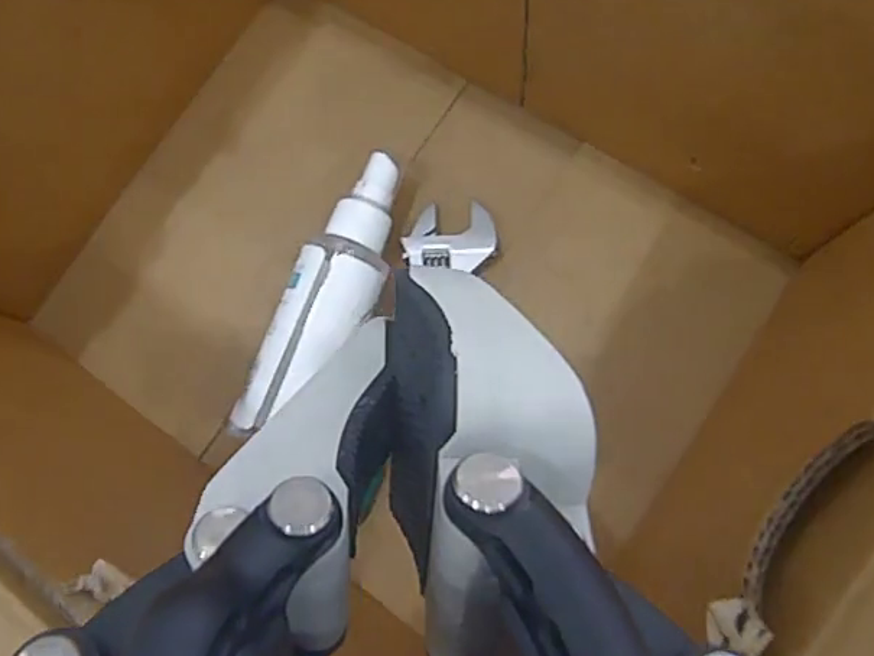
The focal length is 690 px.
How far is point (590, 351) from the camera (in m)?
0.300
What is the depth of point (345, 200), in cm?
29.9
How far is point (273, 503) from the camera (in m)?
0.084
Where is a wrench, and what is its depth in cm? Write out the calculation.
Position in the image: (448, 239)
Endpoints: (403, 236), (497, 236)
Span in pixels = 497 − 403 = 94 px
Physical span ≈ 4.2 cm
Depth = focal length × physical span ÷ span in pixels = 690 × 4.2 ÷ 94 = 30.8 cm
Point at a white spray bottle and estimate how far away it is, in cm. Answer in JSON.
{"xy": [318, 292], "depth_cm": 28.8}
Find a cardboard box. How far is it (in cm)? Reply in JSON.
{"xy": [776, 18], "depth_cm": 18.0}
